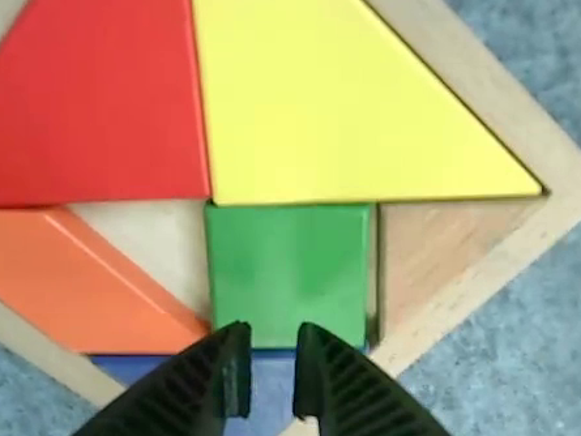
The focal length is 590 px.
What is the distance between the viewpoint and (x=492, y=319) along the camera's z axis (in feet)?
0.471

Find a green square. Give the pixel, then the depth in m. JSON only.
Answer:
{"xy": [290, 269], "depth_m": 0.130}

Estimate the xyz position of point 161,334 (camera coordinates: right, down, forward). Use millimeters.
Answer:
(-30, 27, 136)

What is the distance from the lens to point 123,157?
0.397 ft

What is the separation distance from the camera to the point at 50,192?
0.407 feet

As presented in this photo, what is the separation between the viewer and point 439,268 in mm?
129

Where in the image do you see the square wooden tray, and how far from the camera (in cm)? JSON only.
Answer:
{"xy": [556, 195], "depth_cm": 12.3}

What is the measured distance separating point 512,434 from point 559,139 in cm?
8.2

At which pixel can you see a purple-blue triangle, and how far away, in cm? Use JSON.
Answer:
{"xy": [268, 406], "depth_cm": 14.3}

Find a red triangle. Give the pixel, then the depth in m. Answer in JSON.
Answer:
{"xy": [94, 86], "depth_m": 0.116}

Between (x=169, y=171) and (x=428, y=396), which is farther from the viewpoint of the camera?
(x=428, y=396)

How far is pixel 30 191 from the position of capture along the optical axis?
12.4 centimetres

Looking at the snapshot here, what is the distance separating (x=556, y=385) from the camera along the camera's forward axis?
150 millimetres

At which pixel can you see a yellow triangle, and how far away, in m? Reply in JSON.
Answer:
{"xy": [316, 86], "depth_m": 0.115}

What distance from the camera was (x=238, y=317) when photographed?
13.5 cm

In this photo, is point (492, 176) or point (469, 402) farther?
point (469, 402)

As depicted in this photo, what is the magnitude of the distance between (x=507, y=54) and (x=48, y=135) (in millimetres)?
94

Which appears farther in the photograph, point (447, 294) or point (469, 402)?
point (469, 402)

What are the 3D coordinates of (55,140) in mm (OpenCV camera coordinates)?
(-47, -16, 120)

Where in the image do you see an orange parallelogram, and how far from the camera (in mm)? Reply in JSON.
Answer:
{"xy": [54, 277], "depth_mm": 132}

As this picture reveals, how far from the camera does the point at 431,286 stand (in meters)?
0.131

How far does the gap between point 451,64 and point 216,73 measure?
4.5 cm

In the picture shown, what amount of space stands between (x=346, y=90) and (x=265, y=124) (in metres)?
0.017
